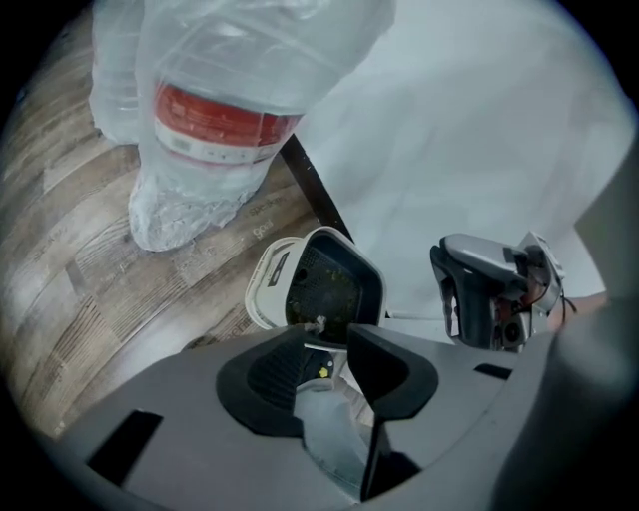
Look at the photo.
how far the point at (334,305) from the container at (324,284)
5.0 cm
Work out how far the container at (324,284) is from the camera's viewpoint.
29.3 cm
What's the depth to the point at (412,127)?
22.0 cm
